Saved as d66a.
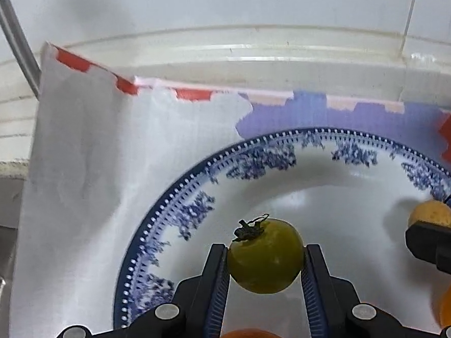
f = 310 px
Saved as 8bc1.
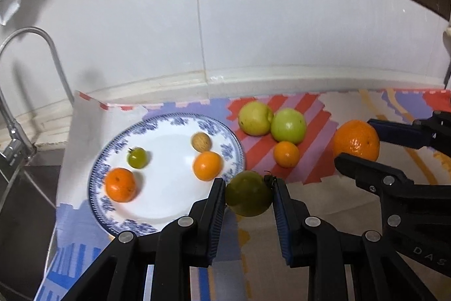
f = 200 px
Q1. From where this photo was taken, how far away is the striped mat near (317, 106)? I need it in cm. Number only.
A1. 35.0

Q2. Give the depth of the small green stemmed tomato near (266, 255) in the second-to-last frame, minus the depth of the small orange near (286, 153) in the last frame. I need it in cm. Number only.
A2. -13.3

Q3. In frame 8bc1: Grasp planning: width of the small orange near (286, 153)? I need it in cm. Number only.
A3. 3.4

